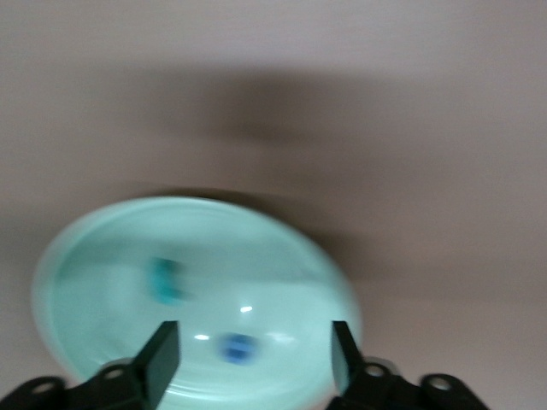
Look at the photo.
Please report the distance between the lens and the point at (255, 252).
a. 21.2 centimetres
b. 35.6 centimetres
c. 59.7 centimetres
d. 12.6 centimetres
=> a
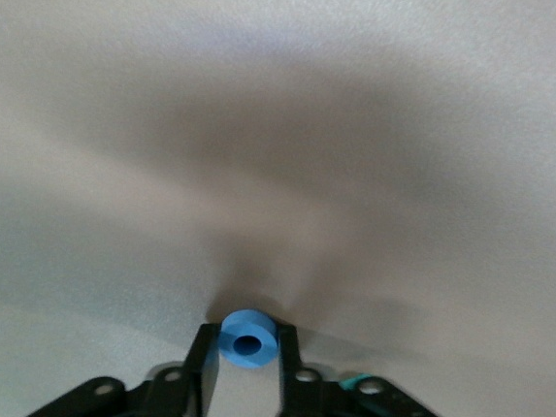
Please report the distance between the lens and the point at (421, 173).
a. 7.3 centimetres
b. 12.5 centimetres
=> b
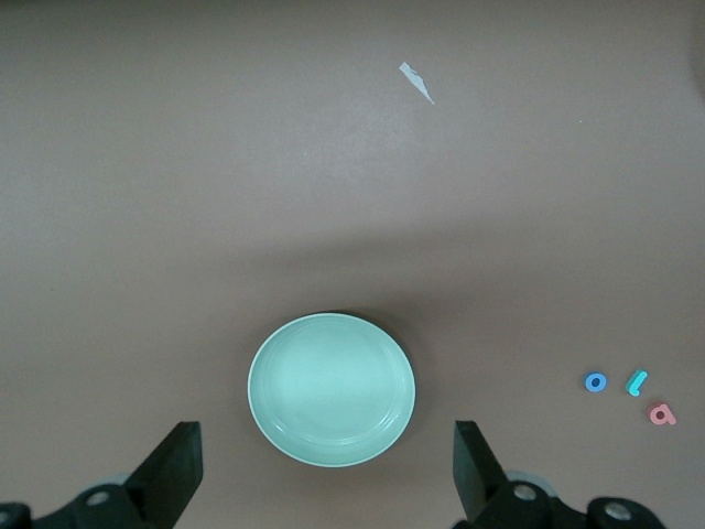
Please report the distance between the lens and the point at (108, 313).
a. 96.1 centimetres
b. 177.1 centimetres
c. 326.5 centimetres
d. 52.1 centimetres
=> d
